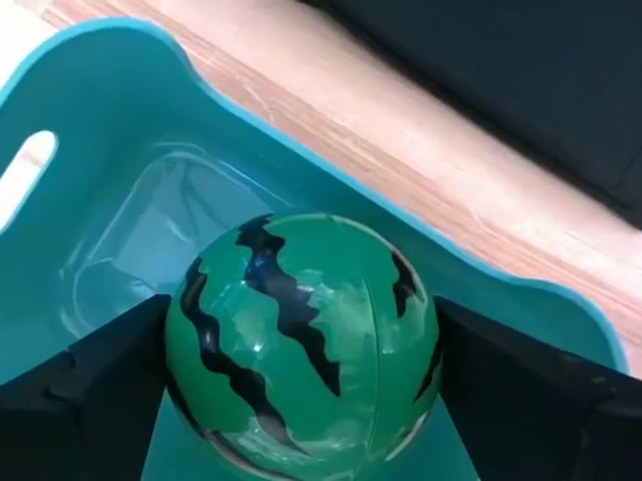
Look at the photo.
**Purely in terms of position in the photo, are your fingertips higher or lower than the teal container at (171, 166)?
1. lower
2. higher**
1

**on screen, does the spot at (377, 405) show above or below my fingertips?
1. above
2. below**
2

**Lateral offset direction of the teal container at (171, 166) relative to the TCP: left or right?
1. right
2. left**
2

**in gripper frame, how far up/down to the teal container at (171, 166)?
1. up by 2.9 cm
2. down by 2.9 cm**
1

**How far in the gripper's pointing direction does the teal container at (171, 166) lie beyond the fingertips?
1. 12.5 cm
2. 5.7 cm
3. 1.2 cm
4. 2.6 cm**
2

